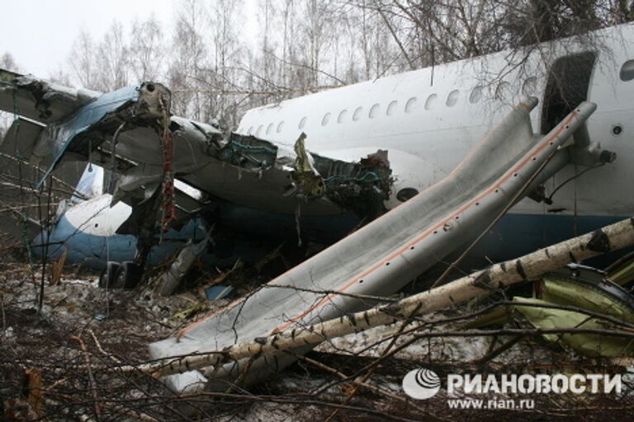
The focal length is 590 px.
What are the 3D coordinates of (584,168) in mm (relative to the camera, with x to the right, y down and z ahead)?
(2824, -448, 6180)

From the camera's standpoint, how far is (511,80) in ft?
23.2

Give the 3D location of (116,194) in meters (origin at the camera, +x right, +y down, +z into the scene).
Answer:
(-2.47, -0.21, 7.25)

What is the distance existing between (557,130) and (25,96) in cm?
571

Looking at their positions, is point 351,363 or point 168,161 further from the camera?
point 168,161

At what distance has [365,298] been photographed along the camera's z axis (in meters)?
3.84

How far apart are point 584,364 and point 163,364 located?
106 inches

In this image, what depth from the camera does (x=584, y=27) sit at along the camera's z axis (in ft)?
20.6

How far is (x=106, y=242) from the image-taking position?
10773mm

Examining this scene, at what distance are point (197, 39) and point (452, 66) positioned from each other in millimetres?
24509

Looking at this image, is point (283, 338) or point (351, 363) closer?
point (283, 338)

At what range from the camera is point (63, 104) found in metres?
6.58

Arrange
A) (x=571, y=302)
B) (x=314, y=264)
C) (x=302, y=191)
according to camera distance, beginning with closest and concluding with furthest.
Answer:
(x=571, y=302)
(x=314, y=264)
(x=302, y=191)

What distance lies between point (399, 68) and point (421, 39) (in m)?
5.97

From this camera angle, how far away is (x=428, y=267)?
5.02 m

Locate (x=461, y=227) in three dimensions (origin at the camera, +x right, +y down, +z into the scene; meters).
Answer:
(1.29, 0.15, 5.23)

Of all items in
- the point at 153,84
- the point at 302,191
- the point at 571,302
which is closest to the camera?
the point at 571,302

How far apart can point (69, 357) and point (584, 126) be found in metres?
5.15

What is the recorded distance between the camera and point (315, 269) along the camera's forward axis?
5.11 metres

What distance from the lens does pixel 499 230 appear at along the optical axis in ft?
22.4

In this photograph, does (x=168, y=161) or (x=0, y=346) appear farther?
(x=168, y=161)

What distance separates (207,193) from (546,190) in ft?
16.2

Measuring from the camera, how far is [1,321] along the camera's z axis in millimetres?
5980
